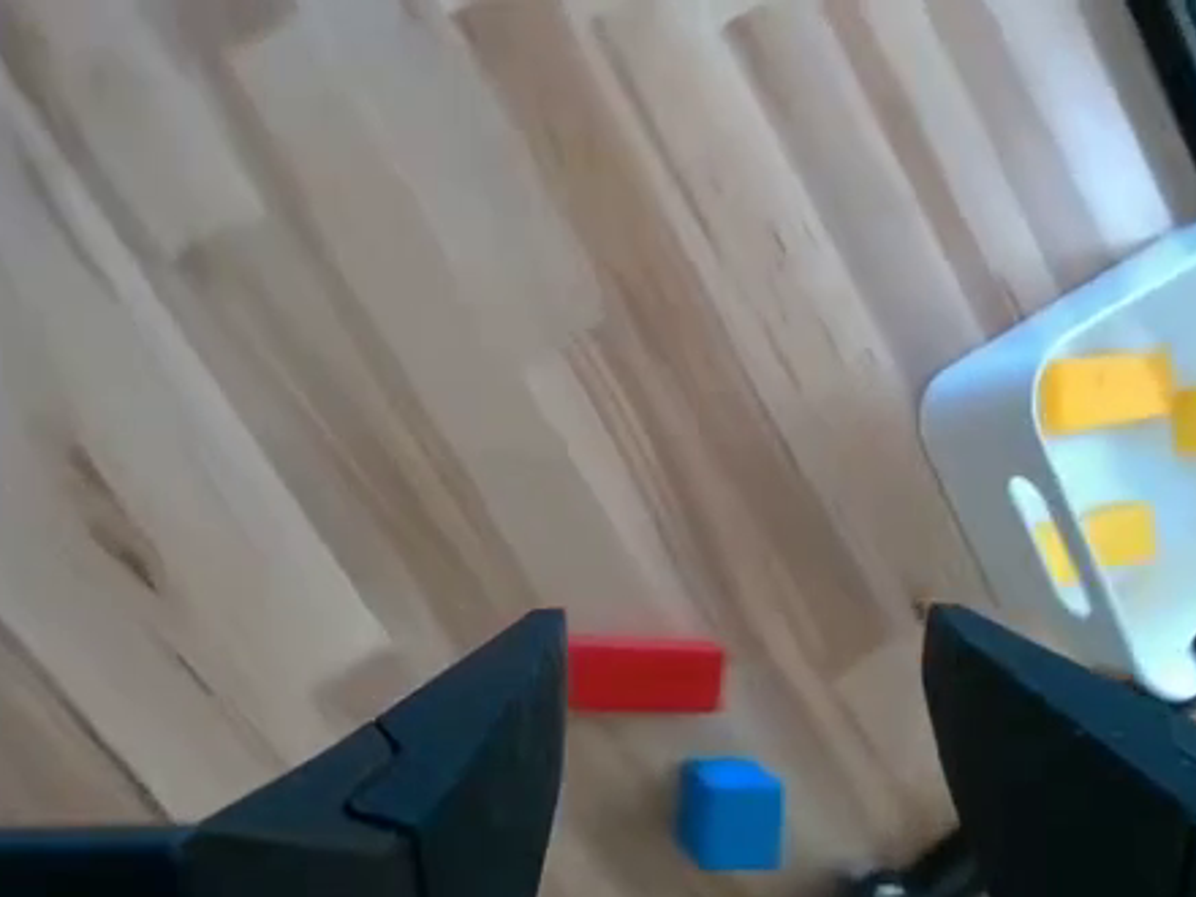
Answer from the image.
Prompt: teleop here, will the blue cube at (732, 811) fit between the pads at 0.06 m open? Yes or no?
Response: Yes

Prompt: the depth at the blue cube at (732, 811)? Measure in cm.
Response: 31.8 cm

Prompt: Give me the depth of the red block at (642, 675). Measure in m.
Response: 0.322 m

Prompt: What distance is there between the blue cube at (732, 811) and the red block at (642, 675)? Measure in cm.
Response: 5.9 cm

